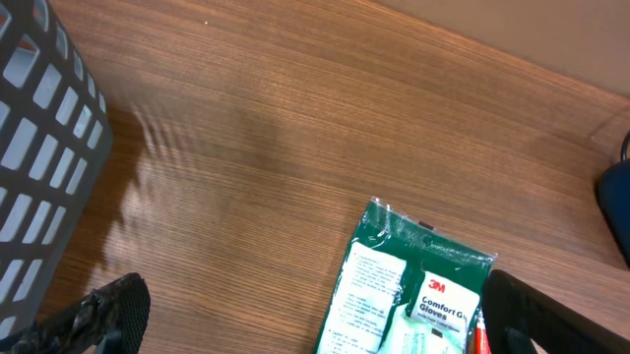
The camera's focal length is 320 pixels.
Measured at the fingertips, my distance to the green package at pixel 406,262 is twenty-two centimetres.
